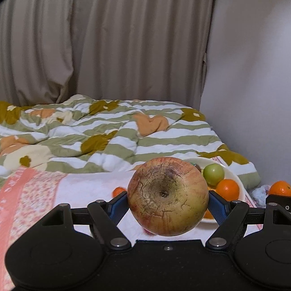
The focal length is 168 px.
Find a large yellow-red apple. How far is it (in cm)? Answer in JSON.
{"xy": [168, 197], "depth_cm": 12.0}
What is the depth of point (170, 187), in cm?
12.2
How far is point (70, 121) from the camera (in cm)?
91.1
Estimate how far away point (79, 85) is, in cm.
115.8
